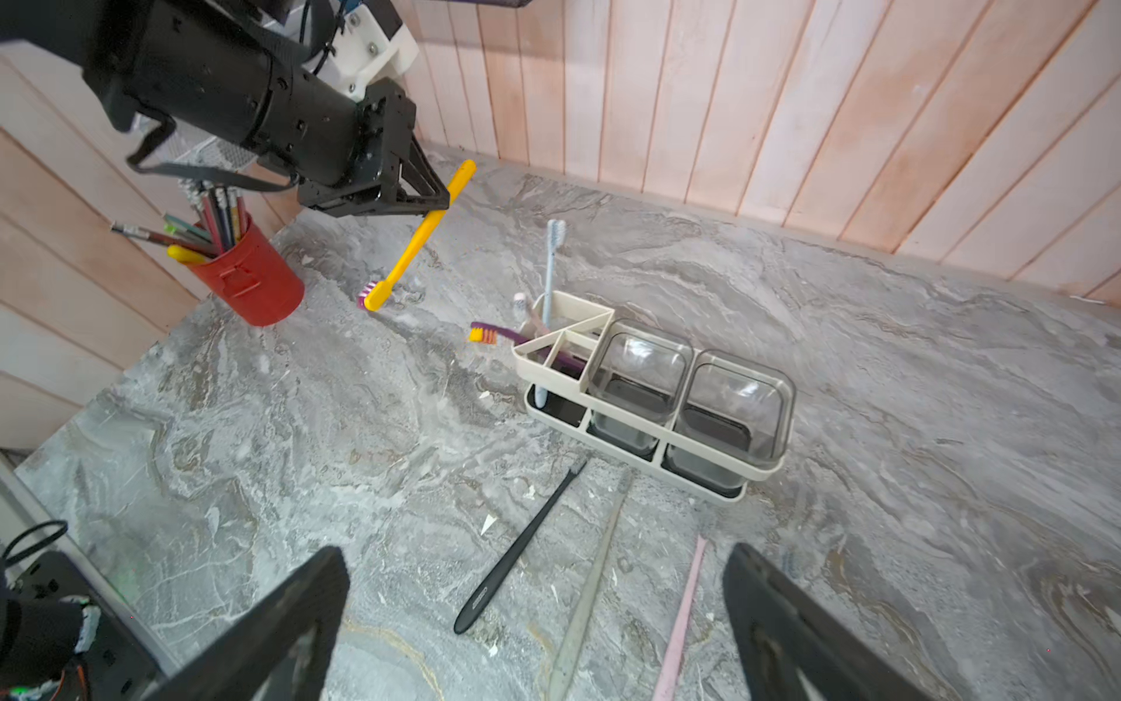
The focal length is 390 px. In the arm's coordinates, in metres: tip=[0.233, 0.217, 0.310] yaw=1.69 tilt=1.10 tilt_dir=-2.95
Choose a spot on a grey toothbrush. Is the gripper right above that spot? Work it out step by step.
Grey toothbrush: pixel (587, 583)
Going straight down, the gripper lands at: (583, 628)
Offset right in the picture ≈ 0.006 m
Offset up in the picture ≈ 0.031 m
Picture right, in the arm's axes = (cos(yaw), sin(yaw)) = (cos(1.69), sin(1.69)) = (-0.119, 0.993)
Picture up, in the arm's axes = (-sin(yaw), cos(yaw)) = (-0.993, -0.119)
Move = offset right · picture right + offset up · picture up = 0.006 · (-0.119, 0.993) + 0.031 · (-0.993, -0.119) = (-0.031, 0.002) m
Goal = tip + move = (0.233, 0.217) + (-0.031, 0.002) = (0.202, 0.219) m
Distance to move = √((-0.031)² + 0.002²) = 0.031 m
Lined up (within 0.02 m)? 0.031 ≥ 0.02, so no
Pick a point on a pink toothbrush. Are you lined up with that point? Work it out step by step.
Pink toothbrush: pixel (683, 618)
Going straight down, the gripper lands at: (583, 628)
Offset right in the picture ≈ 0.083 m
Offset up in the picture ≈ 0.007 m
Picture right, in the arm's axes = (cos(yaw), sin(yaw)) = (cos(1.69), sin(1.69)) = (-0.119, 0.993)
Picture up, in the arm's axes = (-sin(yaw), cos(yaw)) = (-0.993, -0.119)
Move = offset right · picture right + offset up · picture up = 0.083 · (-0.119, 0.993) + 0.007 · (-0.993, -0.119) = (-0.017, 0.082) m
Goal = tip + move = (0.233, 0.217) + (-0.017, 0.082) = (0.216, 0.299) m
Distance to move = √((-0.017)² + 0.082²) = 0.084 m
Lined up (within 0.02 m)? 0.084 ≥ 0.02, so no
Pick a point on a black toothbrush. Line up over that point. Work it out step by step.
Black toothbrush: pixel (521, 547)
Going straight down, the gripper lands at: (583, 628)
Offset right in the picture ≈ -0.055 m
Offset up in the picture ≈ 0.059 m
Picture right, in the arm's axes = (cos(yaw), sin(yaw)) = (cos(1.69), sin(1.69)) = (-0.119, 0.993)
Picture up, in the arm's axes = (-sin(yaw), cos(yaw)) = (-0.993, -0.119)
Move = offset right · picture right + offset up · picture up = -0.055 · (-0.119, 0.993) + 0.059 · (-0.993, -0.119) = (-0.052, -0.062) m
Goal = tip + move = (0.233, 0.217) + (-0.052, -0.062) = (0.181, 0.155) m
Distance to move = √((-0.052)² + (-0.062)²) = 0.081 m
Already lined up (within 0.02 m)? 0.081 ≥ 0.02, so no
